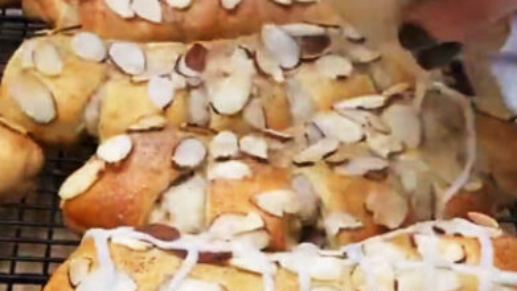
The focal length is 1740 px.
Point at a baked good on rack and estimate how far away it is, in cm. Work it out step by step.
Location: (270, 188)
Edge pixels: (64, 184), (508, 196)
Span in the image = √((508 − 64)² + (196 − 184)²) = 444 px
True span ≈ 11.6 cm
Depth = focal length × true span / span in the image = 1740 × 11.6 / 444 = 45.5 cm
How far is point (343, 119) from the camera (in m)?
0.466
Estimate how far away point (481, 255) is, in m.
0.423
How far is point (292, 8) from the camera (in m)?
0.516
